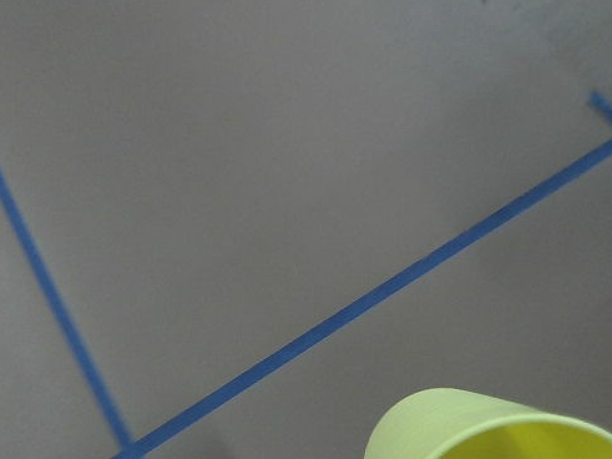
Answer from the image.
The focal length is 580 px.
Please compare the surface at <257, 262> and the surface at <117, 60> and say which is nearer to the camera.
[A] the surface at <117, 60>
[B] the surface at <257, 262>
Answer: [B] the surface at <257, 262>
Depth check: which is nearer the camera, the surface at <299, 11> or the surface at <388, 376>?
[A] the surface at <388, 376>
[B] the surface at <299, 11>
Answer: [A] the surface at <388, 376>
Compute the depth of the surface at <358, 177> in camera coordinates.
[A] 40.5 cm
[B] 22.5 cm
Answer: [A] 40.5 cm
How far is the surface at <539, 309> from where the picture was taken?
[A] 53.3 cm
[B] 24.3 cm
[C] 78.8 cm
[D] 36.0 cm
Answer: [D] 36.0 cm
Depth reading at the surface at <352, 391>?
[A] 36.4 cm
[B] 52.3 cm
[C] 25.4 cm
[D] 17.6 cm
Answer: [A] 36.4 cm
